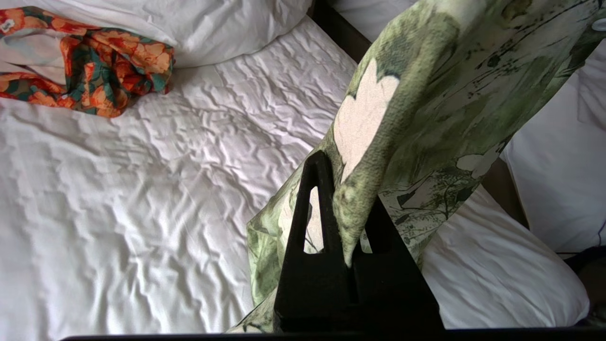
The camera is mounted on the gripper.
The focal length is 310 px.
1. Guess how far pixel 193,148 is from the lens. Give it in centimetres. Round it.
I'd estimate 71 centimetres.
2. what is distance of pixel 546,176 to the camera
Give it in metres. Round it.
Looks like 1.09 metres.
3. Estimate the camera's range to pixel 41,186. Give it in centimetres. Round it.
Looks like 58 centimetres.
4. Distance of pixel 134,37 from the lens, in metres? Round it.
It's 0.75 metres away.
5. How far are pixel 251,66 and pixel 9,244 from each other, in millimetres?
Straight line: 695 millimetres.
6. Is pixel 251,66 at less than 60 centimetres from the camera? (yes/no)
no
